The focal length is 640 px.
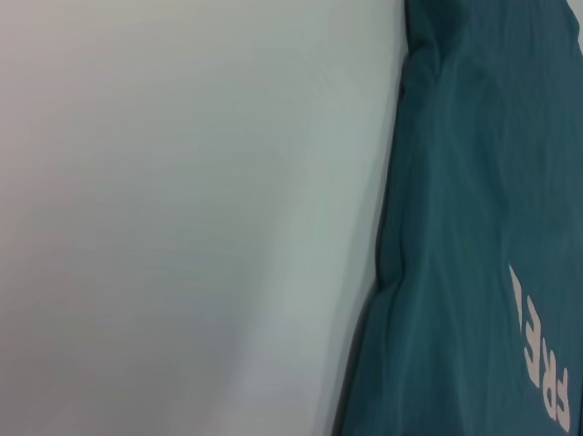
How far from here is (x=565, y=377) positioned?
47.7cm

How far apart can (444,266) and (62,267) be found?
0.20m

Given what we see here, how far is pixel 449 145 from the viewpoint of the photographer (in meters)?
0.32

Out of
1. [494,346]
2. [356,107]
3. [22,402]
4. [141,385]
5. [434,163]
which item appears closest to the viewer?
[22,402]

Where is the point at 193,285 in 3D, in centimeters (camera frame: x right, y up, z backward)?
(-2.4, -1.6, -15.4)

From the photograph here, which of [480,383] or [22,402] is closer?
[22,402]

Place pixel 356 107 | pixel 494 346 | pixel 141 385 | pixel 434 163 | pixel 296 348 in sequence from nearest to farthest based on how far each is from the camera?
pixel 141 385
pixel 296 348
pixel 356 107
pixel 434 163
pixel 494 346

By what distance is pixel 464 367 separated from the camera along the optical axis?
11.65 inches

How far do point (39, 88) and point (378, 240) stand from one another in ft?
0.49

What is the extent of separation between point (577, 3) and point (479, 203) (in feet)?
2.03

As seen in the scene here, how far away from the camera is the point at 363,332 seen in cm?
22.3

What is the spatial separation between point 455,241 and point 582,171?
43.0cm

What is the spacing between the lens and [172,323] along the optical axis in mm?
147

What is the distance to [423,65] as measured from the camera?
0.29m

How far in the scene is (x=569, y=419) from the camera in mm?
469

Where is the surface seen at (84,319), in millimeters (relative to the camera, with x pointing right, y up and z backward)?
(-41, -20, -127)

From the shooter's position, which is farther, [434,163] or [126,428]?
[434,163]

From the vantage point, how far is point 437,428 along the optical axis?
242 mm

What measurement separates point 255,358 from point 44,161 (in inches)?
3.01

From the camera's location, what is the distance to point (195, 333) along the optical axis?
0.15 meters

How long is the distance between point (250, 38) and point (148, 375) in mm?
104

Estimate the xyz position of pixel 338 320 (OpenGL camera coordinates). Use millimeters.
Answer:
(15, -34, -210)

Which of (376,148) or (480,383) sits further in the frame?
(480,383)
